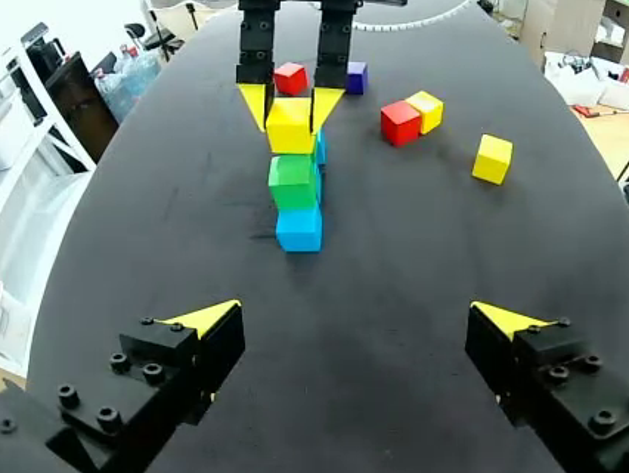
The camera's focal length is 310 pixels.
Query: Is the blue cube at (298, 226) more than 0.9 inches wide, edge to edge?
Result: Yes.
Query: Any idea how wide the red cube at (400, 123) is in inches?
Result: About 1.5 inches.
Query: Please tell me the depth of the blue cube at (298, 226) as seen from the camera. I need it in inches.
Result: About 9.0 inches.
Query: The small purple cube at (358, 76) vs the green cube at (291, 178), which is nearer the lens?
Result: The green cube.
